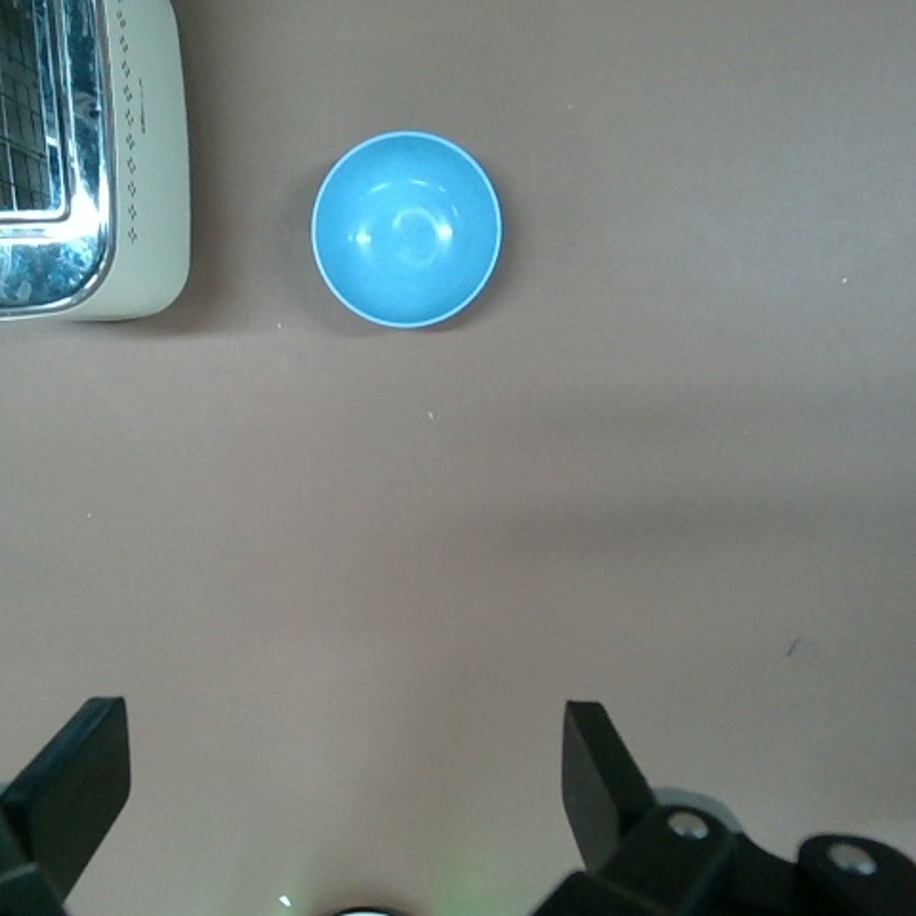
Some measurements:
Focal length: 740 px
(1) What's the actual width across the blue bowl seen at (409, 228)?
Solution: Approximately 13.6 cm.
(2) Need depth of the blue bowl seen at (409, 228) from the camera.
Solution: Maybe 55.2 cm.
